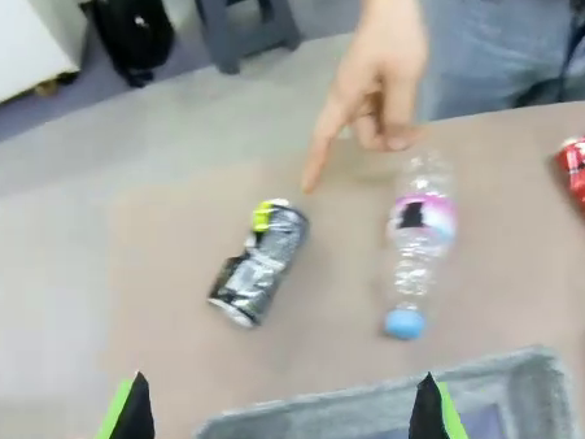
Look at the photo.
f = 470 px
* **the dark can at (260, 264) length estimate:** 11.2 centimetres
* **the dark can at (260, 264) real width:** 4.3 centimetres
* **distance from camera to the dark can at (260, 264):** 40.5 centimetres
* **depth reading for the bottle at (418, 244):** 37.9 centimetres
